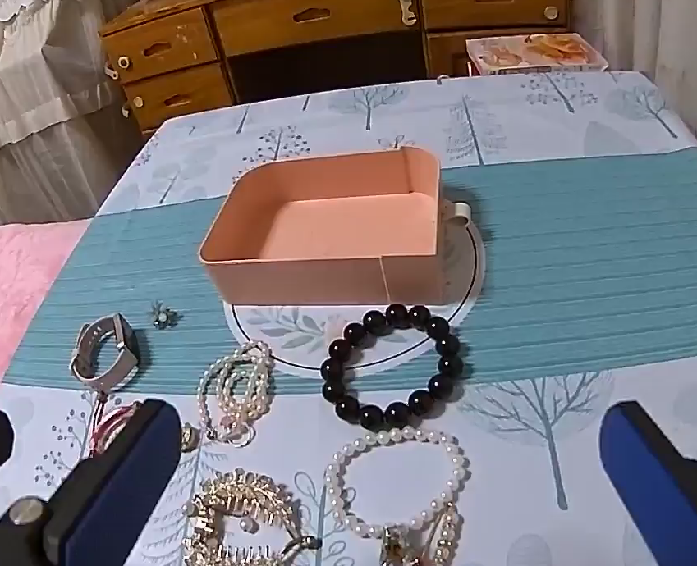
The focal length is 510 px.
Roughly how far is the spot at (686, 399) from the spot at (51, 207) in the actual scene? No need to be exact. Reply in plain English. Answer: The real-world distance between the spot at (686, 399) and the spot at (51, 207) is approximately 172 centimetres.
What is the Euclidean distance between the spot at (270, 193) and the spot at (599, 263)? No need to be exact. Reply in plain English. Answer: The real-world distance between the spot at (270, 193) and the spot at (599, 263) is approximately 29 centimetres.
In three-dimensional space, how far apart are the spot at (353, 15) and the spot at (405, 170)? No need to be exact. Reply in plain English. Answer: Measured point to point, the spot at (353, 15) and the spot at (405, 170) are 79 centimetres apart.
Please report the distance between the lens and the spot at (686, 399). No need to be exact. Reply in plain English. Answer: By my estimate, the spot at (686, 399) is 25 centimetres from the camera.
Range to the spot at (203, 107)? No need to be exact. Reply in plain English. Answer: The distance between the lens and the spot at (203, 107) is 125 centimetres.
